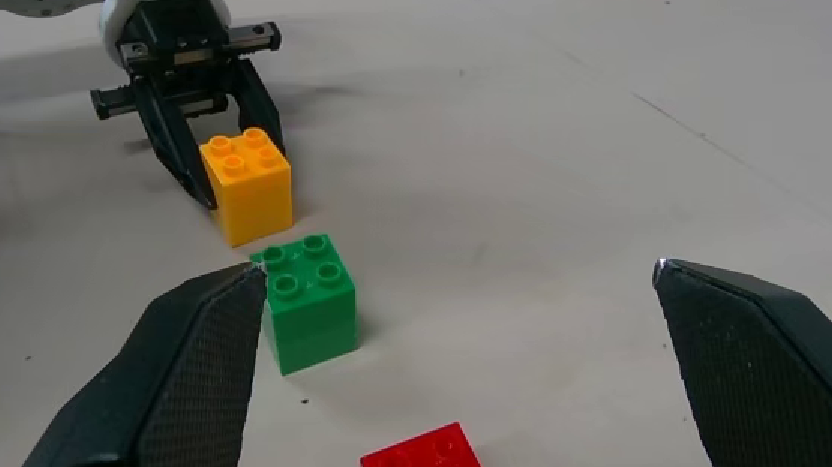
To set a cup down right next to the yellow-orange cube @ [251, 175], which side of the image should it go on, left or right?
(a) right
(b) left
(b) left
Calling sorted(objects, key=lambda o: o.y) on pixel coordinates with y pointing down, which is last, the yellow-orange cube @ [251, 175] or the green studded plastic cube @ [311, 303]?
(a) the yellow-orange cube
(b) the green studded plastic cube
(b) the green studded plastic cube
